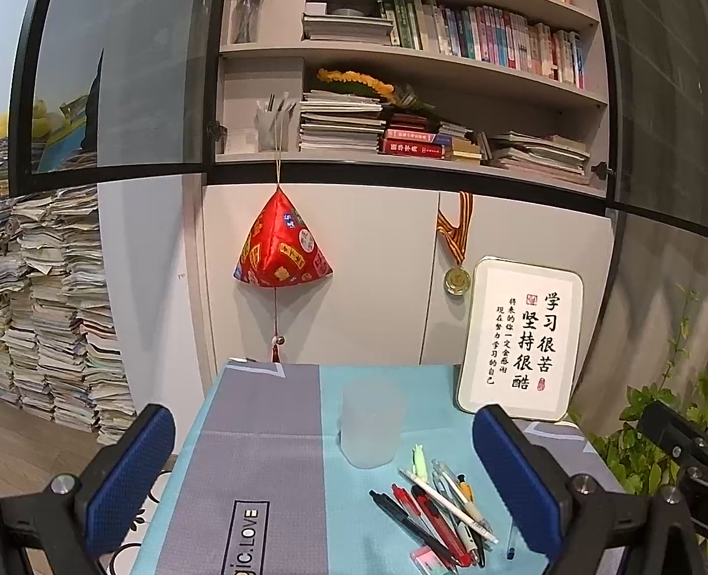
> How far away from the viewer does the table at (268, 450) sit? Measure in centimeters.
Approximately 41.2 centimeters.
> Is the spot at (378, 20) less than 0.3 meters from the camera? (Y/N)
N.
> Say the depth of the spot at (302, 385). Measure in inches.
21.9 inches from the camera.
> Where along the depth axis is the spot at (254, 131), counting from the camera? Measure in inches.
Estimated at 29.9 inches.
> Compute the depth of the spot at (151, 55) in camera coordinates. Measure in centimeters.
Roughly 51.9 centimeters from the viewpoint.
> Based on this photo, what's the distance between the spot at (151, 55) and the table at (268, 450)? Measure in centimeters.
Roughly 74.7 centimeters in a straight line.
